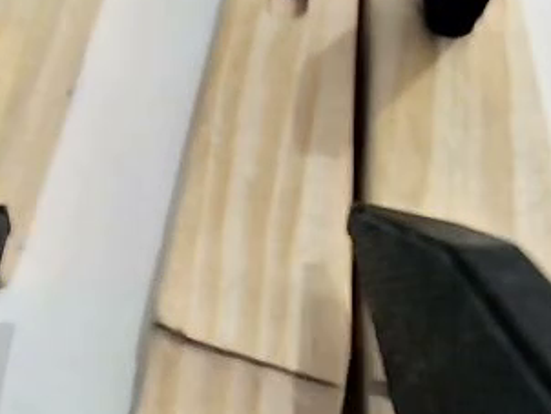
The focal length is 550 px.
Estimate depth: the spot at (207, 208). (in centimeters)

12.2cm

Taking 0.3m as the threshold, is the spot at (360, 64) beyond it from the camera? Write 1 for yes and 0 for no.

0

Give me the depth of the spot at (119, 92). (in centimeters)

16.0cm

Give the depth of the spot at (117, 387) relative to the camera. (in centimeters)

11.2cm

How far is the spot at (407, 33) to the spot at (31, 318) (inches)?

4.6in

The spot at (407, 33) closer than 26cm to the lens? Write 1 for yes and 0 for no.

1

